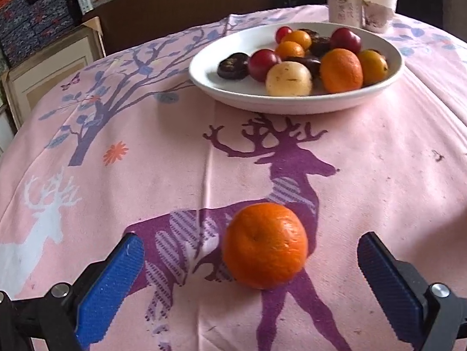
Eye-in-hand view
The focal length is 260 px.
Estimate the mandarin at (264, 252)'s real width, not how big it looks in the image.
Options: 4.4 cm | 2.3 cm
4.4 cm
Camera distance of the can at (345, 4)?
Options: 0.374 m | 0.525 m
0.374 m
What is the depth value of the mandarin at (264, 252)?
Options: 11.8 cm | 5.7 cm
11.8 cm
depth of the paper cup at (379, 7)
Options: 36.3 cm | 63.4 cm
36.3 cm
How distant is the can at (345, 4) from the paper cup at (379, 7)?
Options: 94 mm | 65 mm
65 mm
